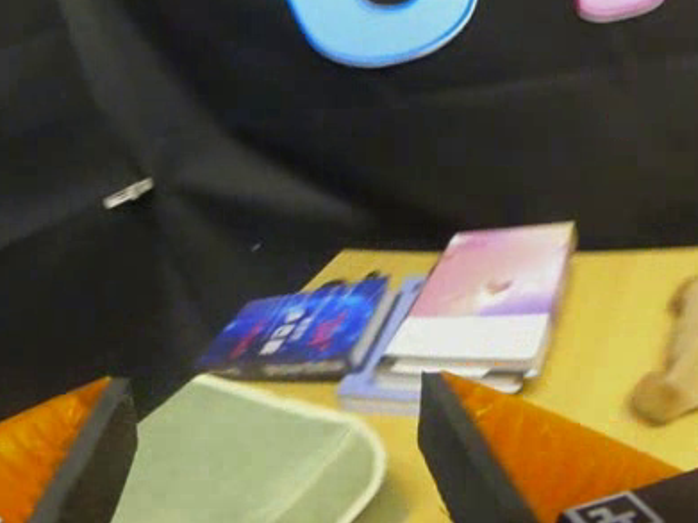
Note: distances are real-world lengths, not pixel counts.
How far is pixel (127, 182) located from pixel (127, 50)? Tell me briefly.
Straight line: 0.312m.
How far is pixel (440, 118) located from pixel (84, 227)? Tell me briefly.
Straight line: 0.711m.
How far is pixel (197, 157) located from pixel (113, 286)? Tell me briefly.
Straight line: 0.343m.
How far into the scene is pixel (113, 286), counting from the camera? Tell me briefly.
Pixel (113, 286) sits about 1.102m away.
